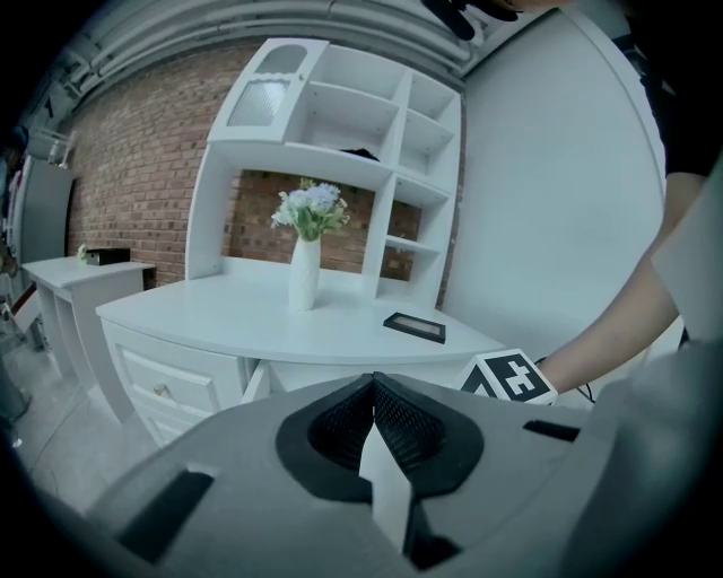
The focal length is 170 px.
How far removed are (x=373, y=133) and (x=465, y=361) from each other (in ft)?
3.400

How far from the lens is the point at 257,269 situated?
695 mm

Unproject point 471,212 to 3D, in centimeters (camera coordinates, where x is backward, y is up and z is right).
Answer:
(-88.6, 46.4, 64.2)

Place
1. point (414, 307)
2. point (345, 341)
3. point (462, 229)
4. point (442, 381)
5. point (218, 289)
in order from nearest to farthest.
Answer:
point (345, 341) < point (442, 381) < point (218, 289) < point (414, 307) < point (462, 229)

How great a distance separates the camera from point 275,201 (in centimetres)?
72.5

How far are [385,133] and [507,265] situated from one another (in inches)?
33.26

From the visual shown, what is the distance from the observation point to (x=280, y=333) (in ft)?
0.931

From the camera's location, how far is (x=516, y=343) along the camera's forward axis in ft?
1.879

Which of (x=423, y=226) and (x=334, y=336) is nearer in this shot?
(x=334, y=336)

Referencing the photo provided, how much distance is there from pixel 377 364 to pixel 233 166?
96.5 centimetres

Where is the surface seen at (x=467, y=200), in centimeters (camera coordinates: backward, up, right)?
(-92.0, 56.6, 64.6)

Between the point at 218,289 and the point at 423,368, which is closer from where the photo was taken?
the point at 423,368

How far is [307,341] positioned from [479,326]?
85.9cm

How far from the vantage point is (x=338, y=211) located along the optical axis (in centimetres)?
36.5

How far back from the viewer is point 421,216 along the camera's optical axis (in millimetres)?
833

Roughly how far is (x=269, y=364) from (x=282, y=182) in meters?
0.831

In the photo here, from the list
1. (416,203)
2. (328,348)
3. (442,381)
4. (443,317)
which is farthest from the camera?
(416,203)

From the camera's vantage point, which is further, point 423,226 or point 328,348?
point 423,226

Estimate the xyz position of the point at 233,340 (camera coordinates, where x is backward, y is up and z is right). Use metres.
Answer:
(-0.225, -0.081, -0.208)

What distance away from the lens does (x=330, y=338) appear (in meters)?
0.308

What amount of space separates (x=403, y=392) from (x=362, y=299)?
54.4 cm

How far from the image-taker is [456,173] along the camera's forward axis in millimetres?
609

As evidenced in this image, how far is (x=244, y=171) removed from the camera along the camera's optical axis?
650mm
